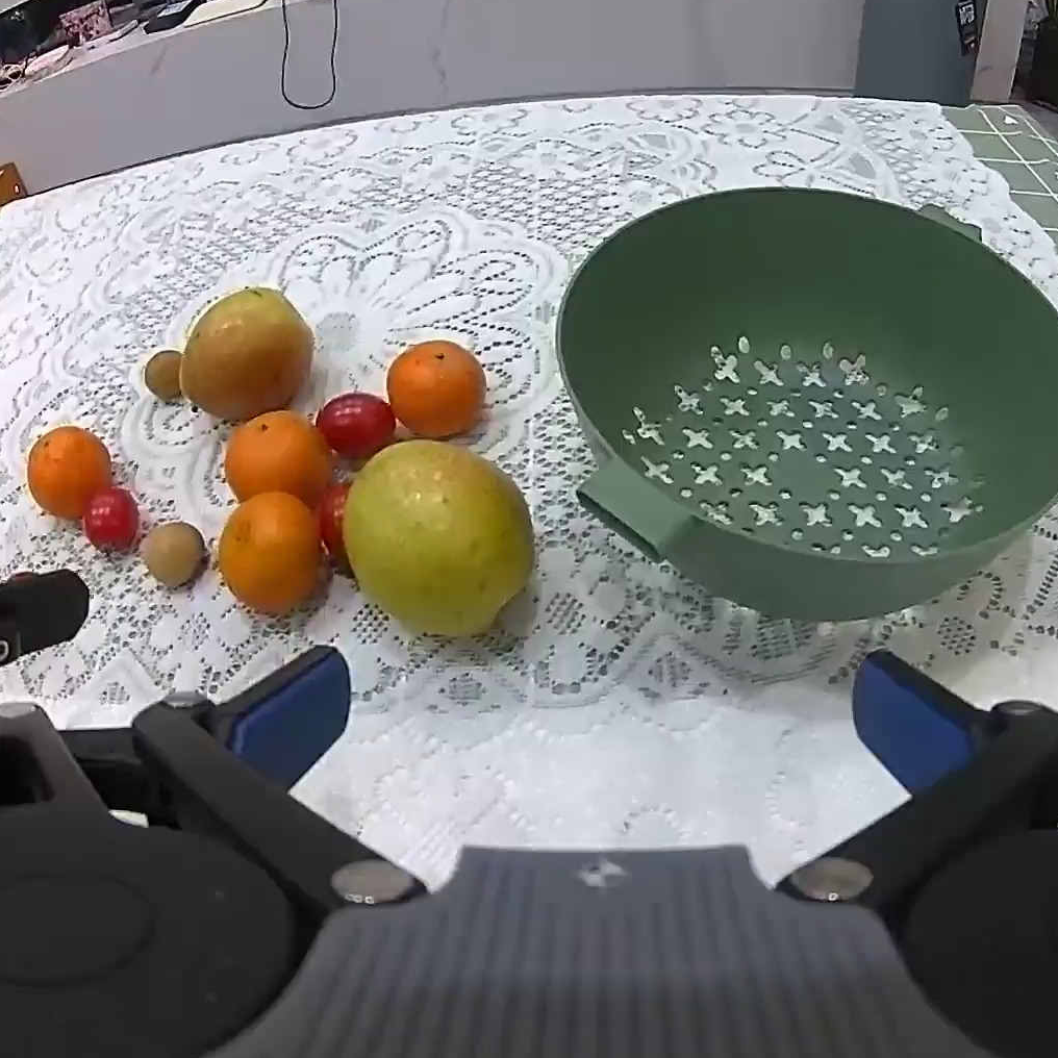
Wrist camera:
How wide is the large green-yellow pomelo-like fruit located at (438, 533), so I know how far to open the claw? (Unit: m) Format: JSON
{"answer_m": 0.068}

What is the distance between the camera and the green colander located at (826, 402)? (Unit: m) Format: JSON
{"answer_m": 0.356}

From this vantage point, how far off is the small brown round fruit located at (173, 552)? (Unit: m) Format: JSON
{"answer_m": 0.291}

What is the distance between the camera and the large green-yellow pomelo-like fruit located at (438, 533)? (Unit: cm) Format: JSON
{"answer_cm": 24.7}

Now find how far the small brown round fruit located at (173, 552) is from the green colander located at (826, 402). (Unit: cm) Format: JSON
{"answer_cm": 29.9}

